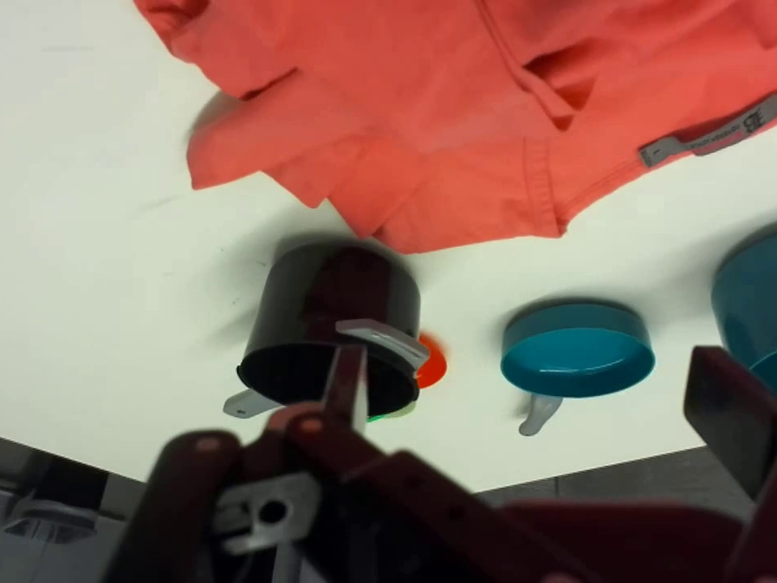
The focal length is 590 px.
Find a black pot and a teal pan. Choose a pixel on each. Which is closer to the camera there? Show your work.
Black pot: pixel (339, 300), depth ≈ 36.9 cm
Teal pan: pixel (574, 356), depth ≈ 51.4 cm
Comparison: 36.9 < 51.4
Closer to the camera: black pot
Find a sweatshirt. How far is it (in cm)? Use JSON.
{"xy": [413, 114], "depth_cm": 29.4}
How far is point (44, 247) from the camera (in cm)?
42.7
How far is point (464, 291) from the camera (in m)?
0.451
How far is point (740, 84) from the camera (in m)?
0.293
